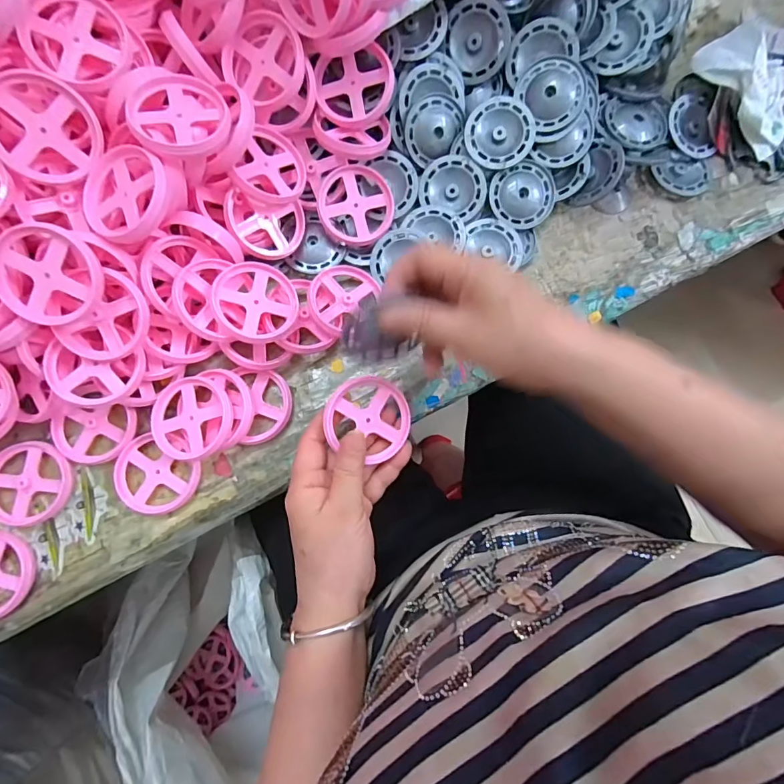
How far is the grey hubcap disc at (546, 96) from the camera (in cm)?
36.9
